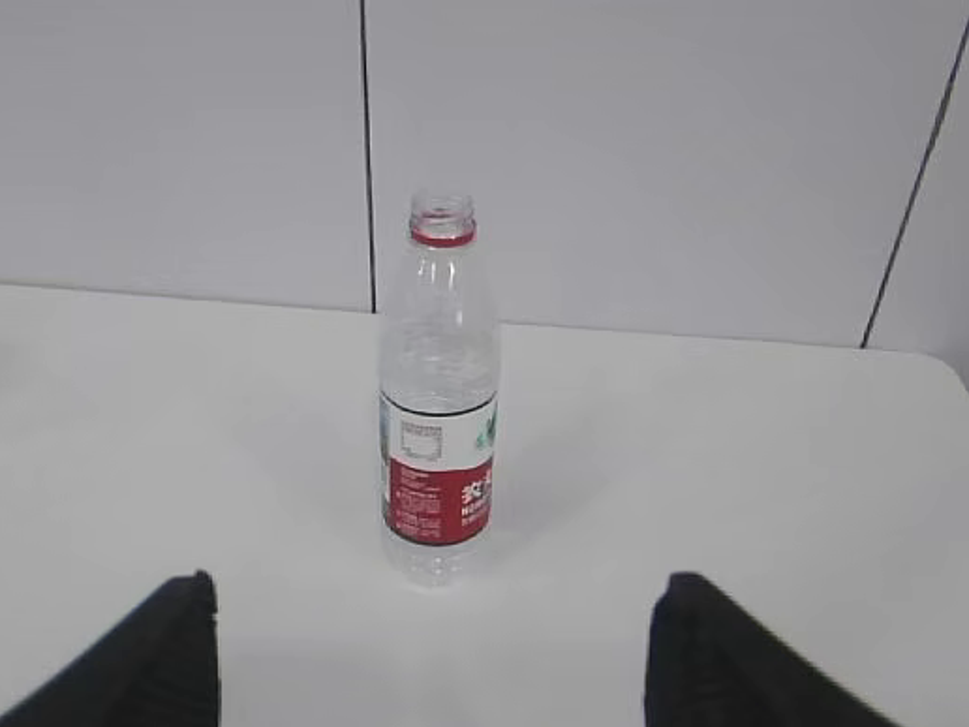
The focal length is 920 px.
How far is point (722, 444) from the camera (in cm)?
63.7
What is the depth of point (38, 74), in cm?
70.0
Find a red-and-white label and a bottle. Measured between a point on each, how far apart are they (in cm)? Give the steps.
Red-and-white label: at (438, 455), depth ≈ 47.0 cm
Bottle: at (438, 361), depth ≈ 44.6 cm
Offset in the image plane ≈ 4.7 cm
Depth offset = 47.0 - 44.6 = 2.4 cm
Straight-line distance = sqrt(offset in the image plane^2 + depth offset^2) = sqrt(4.7^2 + 2.4^2) = 5.3 cm
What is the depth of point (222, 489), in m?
0.60
